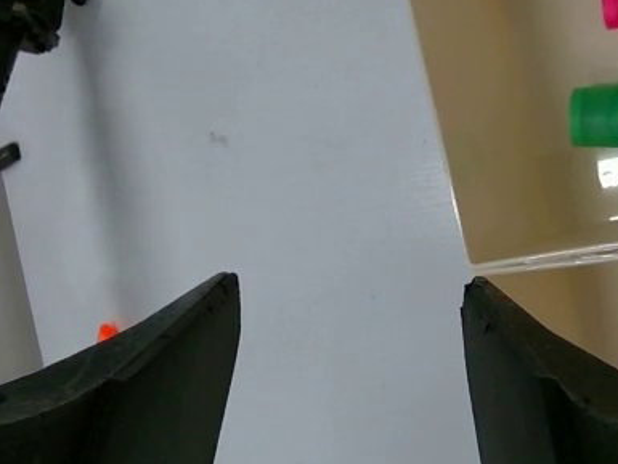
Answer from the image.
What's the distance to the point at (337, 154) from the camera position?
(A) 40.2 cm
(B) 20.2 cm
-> A
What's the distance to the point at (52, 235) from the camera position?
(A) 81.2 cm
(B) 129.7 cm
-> A
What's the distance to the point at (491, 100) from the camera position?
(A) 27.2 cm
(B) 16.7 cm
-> A
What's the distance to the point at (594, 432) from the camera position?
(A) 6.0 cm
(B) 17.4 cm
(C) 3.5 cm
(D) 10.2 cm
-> A
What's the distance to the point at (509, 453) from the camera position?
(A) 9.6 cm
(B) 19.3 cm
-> A
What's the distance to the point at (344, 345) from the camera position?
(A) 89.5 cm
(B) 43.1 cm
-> B
